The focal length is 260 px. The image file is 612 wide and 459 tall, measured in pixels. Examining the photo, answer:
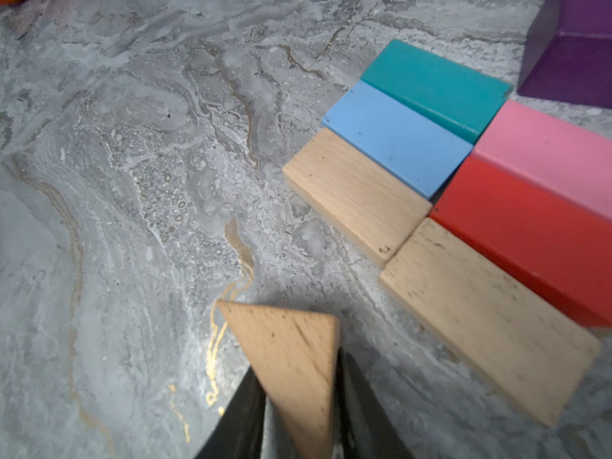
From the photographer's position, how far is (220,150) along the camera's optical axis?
5.52 inches

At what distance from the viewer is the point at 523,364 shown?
78mm

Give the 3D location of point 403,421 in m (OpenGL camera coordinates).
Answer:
(0.033, -0.061, -0.089)

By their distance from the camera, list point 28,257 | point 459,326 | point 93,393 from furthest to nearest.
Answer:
point 28,257 > point 93,393 > point 459,326

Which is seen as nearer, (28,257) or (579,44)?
(579,44)

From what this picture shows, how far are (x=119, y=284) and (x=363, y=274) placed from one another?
0.115m

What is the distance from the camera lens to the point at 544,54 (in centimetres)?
10.4

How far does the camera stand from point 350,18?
0.512ft

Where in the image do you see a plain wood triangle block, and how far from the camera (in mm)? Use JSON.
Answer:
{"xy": [294, 358], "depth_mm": 80}

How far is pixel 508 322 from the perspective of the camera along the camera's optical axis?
0.082 m

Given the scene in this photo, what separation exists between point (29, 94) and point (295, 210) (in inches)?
9.08

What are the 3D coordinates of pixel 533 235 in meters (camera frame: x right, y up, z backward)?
(0.078, -0.002, -0.088)

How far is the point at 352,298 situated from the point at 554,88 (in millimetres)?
123

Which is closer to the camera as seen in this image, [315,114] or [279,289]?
[279,289]

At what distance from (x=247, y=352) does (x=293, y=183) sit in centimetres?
6.5

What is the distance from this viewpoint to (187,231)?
0.127m

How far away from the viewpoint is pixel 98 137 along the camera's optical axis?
0.525ft

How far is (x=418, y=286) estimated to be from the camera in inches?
3.51
